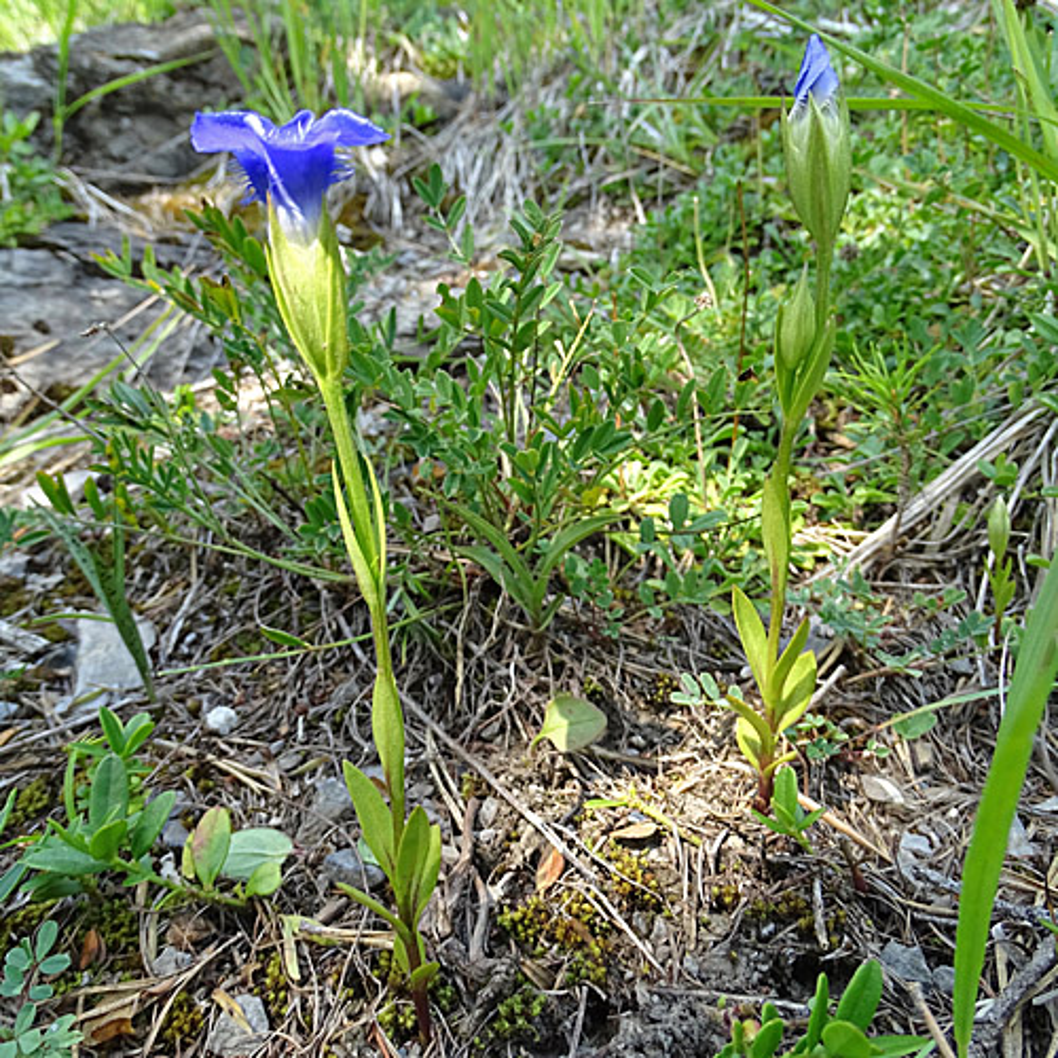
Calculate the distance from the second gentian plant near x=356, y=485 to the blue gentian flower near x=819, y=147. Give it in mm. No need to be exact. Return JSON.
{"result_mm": 116}
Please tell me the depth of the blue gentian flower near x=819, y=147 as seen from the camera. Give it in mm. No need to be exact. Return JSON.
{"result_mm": 268}
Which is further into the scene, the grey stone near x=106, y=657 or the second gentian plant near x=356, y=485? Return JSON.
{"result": "grey stone"}
